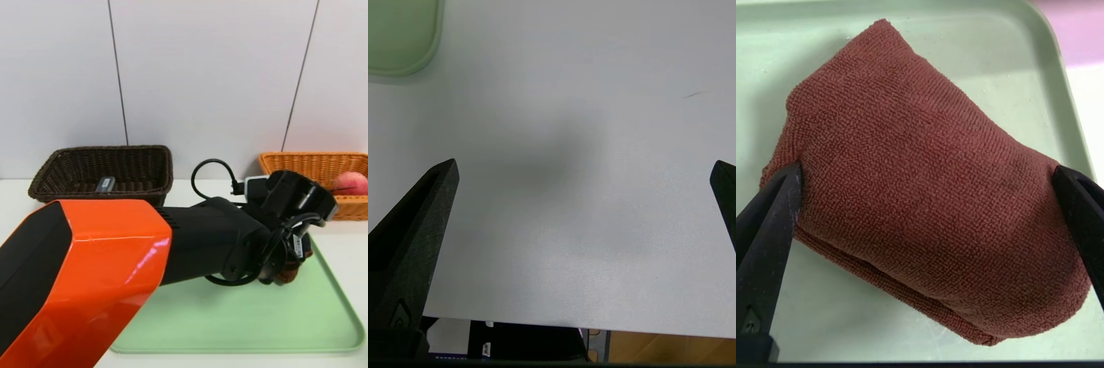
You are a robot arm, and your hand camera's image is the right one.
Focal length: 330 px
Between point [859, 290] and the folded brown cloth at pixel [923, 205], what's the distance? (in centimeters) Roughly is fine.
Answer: Approximately 6cm.
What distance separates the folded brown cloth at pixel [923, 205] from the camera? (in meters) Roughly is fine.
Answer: Approximately 0.11m.
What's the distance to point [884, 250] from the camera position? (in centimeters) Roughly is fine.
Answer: Approximately 11cm.
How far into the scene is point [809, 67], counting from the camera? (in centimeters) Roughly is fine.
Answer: Approximately 15cm.
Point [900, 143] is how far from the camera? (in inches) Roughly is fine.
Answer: Approximately 4in.
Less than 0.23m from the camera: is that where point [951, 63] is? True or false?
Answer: True.
